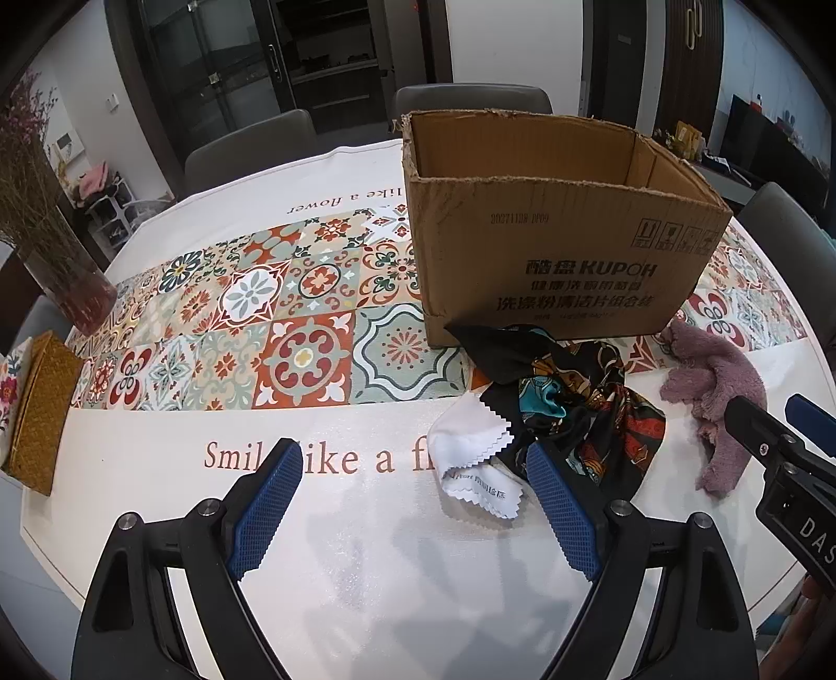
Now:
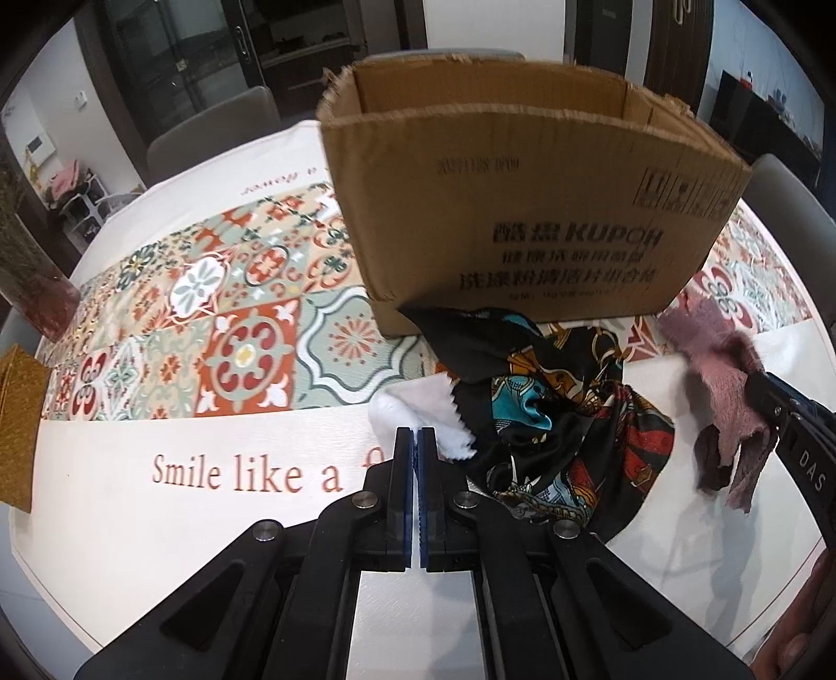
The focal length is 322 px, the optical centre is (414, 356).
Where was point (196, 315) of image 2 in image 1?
[251, 320]
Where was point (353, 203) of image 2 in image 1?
[427, 241]
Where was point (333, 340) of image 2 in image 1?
[386, 348]
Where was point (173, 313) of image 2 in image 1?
[226, 316]
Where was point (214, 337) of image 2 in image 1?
[271, 340]
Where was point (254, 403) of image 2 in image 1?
[314, 398]
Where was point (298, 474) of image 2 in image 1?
[354, 457]
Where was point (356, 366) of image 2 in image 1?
[406, 370]
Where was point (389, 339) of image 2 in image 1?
[434, 349]
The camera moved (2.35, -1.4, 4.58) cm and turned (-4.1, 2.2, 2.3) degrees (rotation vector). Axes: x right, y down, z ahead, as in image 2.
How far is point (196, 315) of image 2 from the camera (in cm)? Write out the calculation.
Same point in image 1: (251, 320)
Lens distortion: too large to triangulate
Depth ~ 26.6 cm
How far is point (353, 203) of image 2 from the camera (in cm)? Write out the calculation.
Same point in image 1: (427, 241)
Lens distortion: too large to triangulate
Depth ~ 12.2 cm
